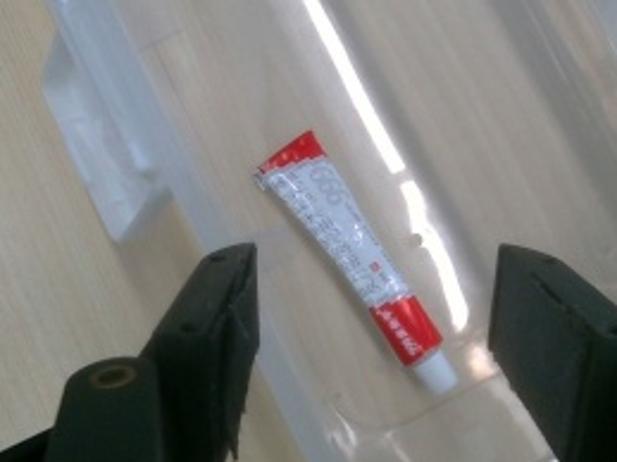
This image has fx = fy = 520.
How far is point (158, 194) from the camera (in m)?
0.160
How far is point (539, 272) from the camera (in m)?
0.089
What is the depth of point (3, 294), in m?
0.236
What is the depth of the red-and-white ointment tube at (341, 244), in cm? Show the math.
Actual size ≈ 13.3 cm
Endpoints: (281, 151), (439, 394)
Size in the image = √((439 - 281)² + (394 - 151)²) = 290 px
Distance = focal length · actual size / size in the image = 520 · 13.3 / 290 = 23.8 cm
